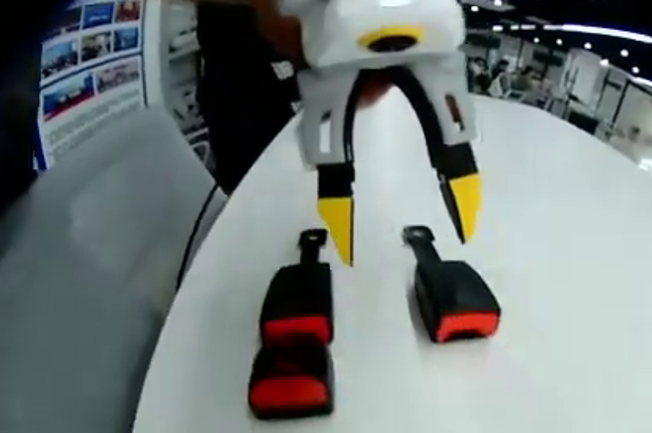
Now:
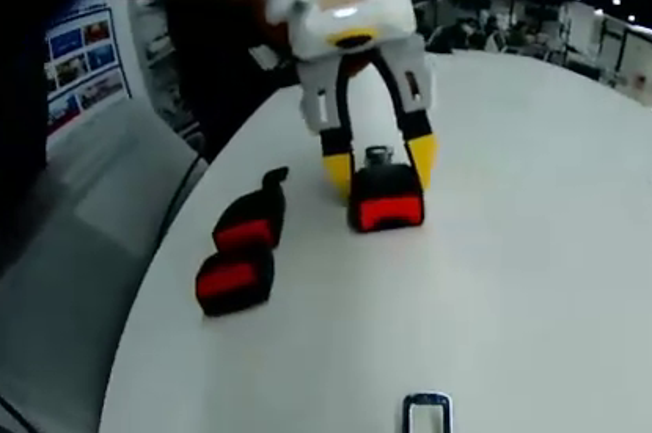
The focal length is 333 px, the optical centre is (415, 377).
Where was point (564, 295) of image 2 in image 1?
[605, 425]
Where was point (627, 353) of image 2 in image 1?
out of view
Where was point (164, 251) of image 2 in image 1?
[184, 309]
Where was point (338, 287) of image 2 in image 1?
[406, 408]
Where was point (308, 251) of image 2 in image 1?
[366, 355]
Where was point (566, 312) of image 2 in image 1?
out of view
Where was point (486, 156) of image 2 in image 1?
[526, 249]
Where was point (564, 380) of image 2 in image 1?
out of view
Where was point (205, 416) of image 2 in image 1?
out of view
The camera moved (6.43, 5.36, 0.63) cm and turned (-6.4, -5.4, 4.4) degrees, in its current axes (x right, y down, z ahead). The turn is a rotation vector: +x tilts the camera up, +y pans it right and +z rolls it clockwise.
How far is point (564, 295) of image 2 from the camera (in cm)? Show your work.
In image 1: (605, 425)
Lens distortion: too large to triangulate
Estimated depth ≈ 19.8 cm
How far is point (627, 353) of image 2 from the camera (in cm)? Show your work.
In image 1: out of view, so can't triangulate
Estimated depth ≈ 17.6 cm
